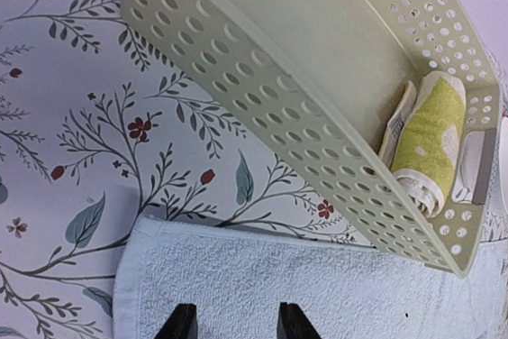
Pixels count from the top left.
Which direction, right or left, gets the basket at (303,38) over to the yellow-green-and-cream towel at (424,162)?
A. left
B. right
B.
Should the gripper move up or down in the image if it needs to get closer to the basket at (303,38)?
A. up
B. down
A.
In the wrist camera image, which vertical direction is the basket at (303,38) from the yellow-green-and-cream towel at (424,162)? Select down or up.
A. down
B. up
B.
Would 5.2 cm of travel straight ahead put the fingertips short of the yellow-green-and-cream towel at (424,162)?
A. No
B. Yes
B.
